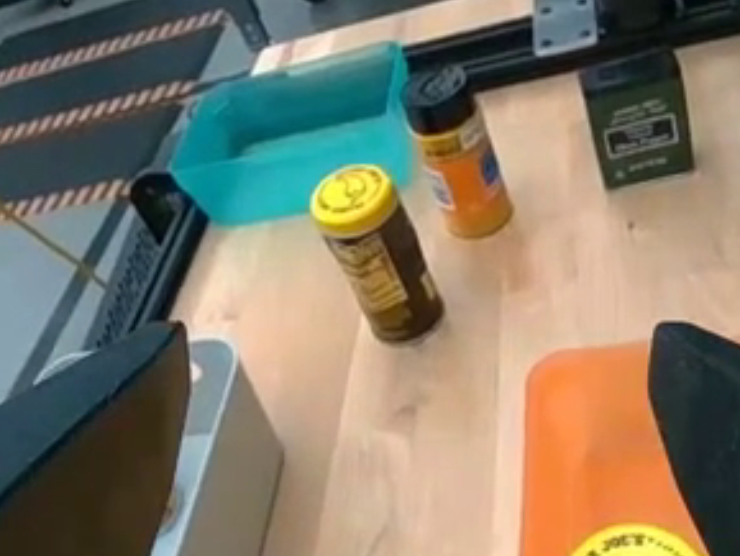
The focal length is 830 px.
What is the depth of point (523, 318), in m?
0.494
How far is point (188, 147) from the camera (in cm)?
68.1
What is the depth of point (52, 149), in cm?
292.3
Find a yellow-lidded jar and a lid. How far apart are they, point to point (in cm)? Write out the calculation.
Yellow-lidded jar: pixel (359, 216), depth ≈ 45.3 cm
Lid: pixel (439, 103), depth ≈ 50.2 cm
Offset in the image plane ≈ 8.4 cm
Depth offset = 50.2 - 45.3 = 4.9 cm
Straight-line distance = sqrt(offset in the image plane^2 + depth offset^2) = sqrt(8.4^2 + 4.9^2) = 9.7 cm
